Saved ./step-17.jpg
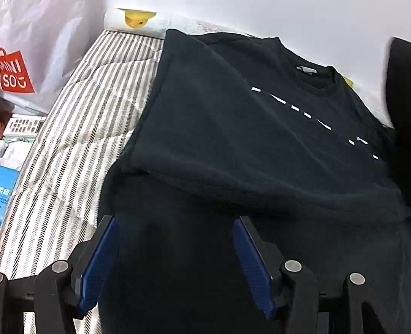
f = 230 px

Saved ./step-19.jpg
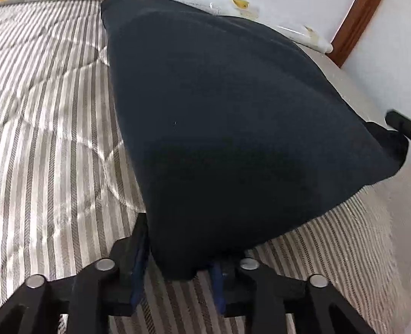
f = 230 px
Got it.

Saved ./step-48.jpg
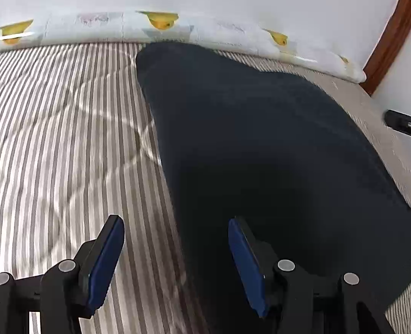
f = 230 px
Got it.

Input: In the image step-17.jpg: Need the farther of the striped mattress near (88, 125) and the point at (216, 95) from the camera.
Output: the point at (216, 95)
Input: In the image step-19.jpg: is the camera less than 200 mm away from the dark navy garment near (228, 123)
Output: yep
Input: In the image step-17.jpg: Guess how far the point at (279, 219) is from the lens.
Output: roughly 203 mm
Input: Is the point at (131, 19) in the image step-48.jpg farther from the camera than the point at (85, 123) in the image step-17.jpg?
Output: yep
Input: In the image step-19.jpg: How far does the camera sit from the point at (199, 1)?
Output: roughly 378 mm
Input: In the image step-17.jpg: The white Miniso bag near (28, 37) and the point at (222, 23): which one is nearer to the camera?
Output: the white Miniso bag near (28, 37)
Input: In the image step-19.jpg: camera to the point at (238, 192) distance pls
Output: roughly 112 mm
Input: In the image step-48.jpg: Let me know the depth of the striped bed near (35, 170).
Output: roughly 163 mm
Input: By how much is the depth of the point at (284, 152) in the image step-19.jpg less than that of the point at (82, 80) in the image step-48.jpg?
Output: 108 mm
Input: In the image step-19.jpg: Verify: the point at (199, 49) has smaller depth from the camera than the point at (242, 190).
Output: nope
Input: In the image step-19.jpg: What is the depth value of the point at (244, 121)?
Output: roughly 133 mm
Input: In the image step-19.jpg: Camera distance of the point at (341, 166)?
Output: roughly 152 mm
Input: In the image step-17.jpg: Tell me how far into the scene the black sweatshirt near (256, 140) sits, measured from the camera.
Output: roughly 255 mm
